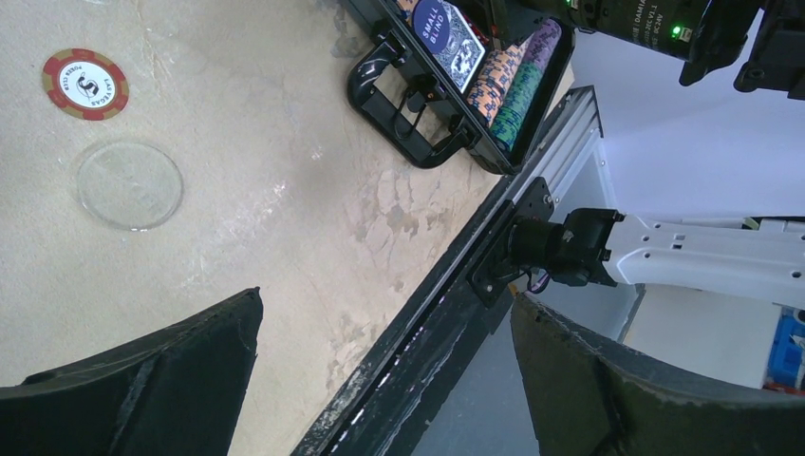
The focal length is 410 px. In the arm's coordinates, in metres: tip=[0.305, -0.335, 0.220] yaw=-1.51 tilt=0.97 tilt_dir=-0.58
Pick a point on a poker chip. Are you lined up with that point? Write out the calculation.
Poker chip: pixel (84, 83)
Where the gripper would land if lowered vertically: (211, 236)
Offset right in the image ~ -0.069 m
Offset up in the image ~ 0.098 m
Image right, in the arm's axes = (cos(yaw), sin(yaw)) = (cos(-1.51), sin(-1.51)) = (0.061, -0.998)
Image up, in the arm's axes = (-sin(yaw), cos(yaw)) = (0.998, 0.061)
Move = offset right * image right + offset up * image up = -0.069 * (0.061, -0.998) + 0.098 * (0.998, 0.061) = (0.094, 0.075) m
Target = tip + move = (0.305, -0.335) + (0.094, 0.075) = (0.399, -0.260) m
Length of the move = sqrt(0.094**2 + 0.075**2) = 0.120 m
Lined up (within 0.02 m)? 0.120 >= 0.02, so no
